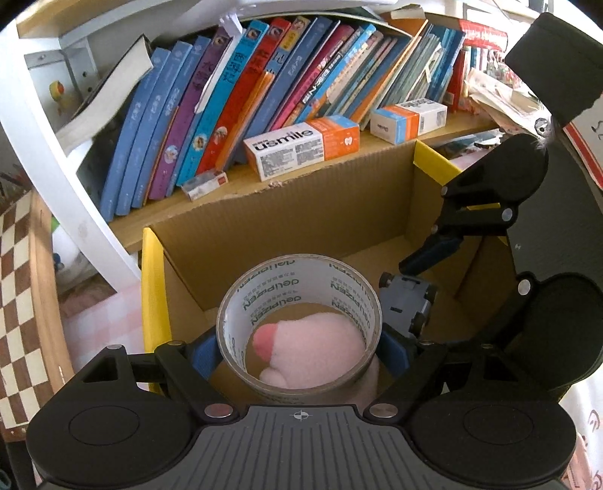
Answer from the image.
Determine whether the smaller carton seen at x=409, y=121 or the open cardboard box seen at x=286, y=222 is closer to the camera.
The open cardboard box.

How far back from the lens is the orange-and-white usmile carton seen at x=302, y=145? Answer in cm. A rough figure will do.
32 cm.

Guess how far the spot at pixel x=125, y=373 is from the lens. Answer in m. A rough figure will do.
0.07 m.

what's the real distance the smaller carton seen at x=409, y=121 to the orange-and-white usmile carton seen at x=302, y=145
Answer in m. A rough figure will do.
0.17 m.

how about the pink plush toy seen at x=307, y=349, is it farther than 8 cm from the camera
Yes.

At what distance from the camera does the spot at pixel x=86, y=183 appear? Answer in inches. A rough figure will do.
11 in.

